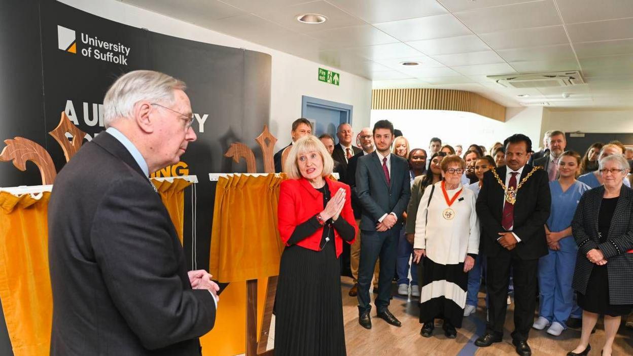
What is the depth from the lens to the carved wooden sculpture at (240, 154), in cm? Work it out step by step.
Opposite edges: (227, 150), (256, 171)
Actual size parallel to the image plane ~ 22.5 cm
Size in pixels = sqrt((256 - 227)**2 + (171 - 150)**2) = 36 px
Focal length ~ 380 px
Depth = focal length * actual size / size in pixels = 380 * 22.5 / 36 = 237.5 cm
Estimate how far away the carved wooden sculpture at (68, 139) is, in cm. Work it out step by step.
Opposite edges: (62, 111), (68, 161)
Actual size parallel to the image plane ~ 21.3 cm
Size in pixels = sqrt((68 - 62)**2 + (161 - 111)**2) = 50 px
Depth = focal length * actual size / size in pixels = 380 * 21.3 / 50 = 161.9 cm
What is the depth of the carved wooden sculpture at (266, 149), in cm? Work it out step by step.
Opposite edges: (263, 128), (274, 171)
Actual size parallel to the image plane ~ 28.2 cm
Size in pixels = sqrt((274 - 263)**2 + (171 - 128)**2) = 44 px
Depth = focal length * actual size / size in pixels = 380 * 28.2 / 44 = 243.5 cm
